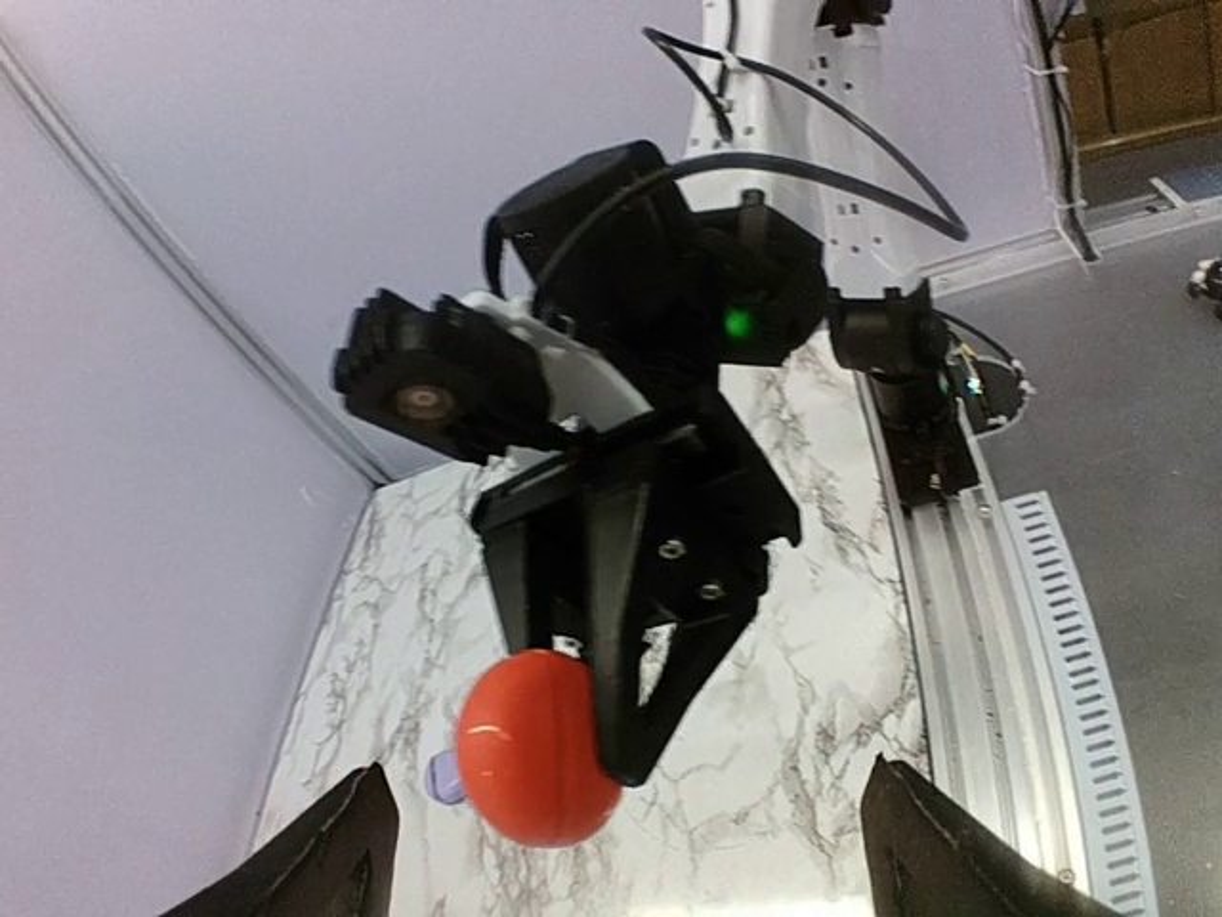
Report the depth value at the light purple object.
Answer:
0.511 metres.
